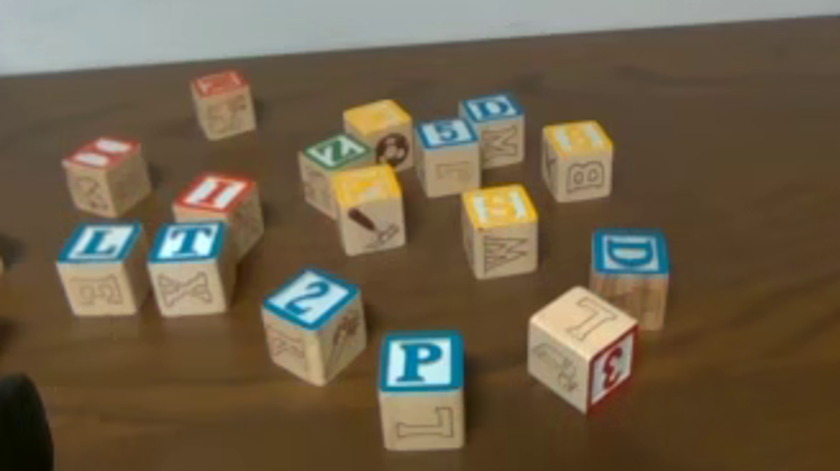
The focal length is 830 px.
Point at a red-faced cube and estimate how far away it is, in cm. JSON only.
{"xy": [221, 198], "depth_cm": 39.8}
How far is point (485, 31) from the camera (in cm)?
62.9
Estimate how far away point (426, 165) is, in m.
0.431
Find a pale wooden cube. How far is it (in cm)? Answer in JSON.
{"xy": [580, 334], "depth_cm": 30.8}
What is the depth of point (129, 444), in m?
0.310
